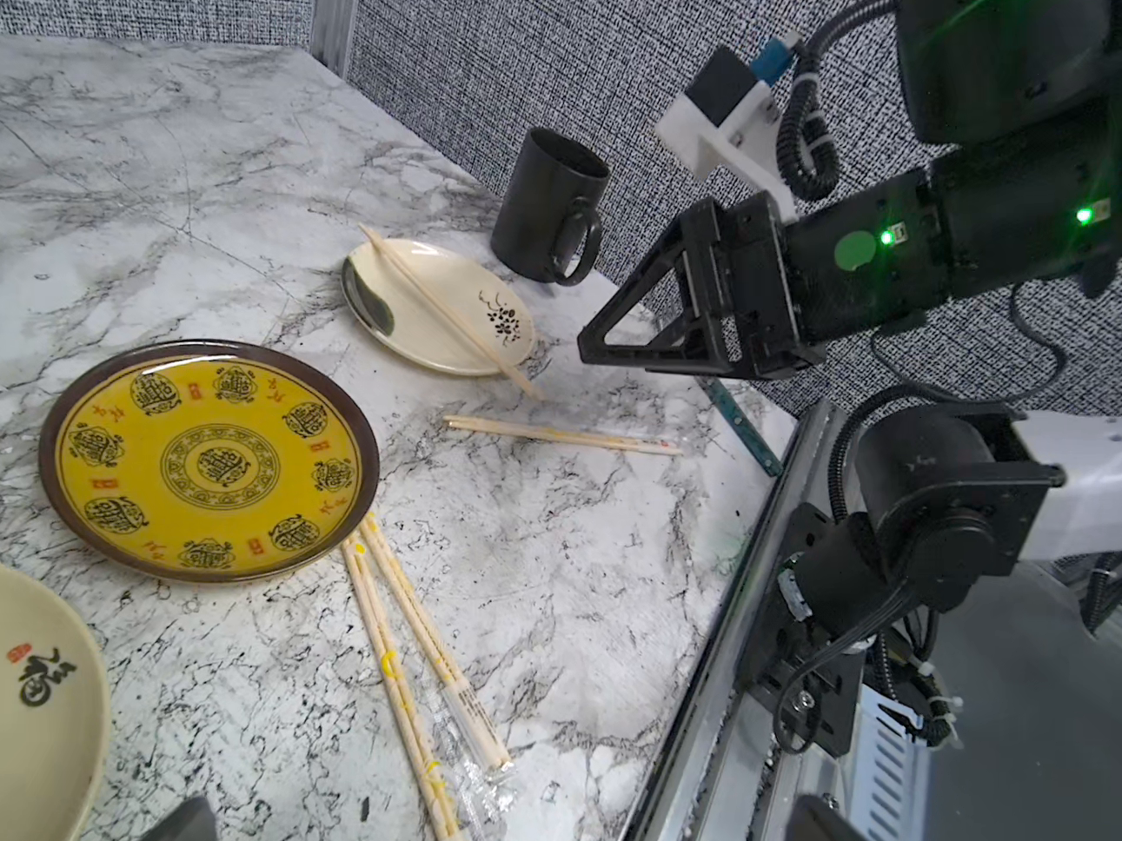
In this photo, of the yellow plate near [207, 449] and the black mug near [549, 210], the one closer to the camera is the yellow plate.
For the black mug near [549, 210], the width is 8.7 cm.
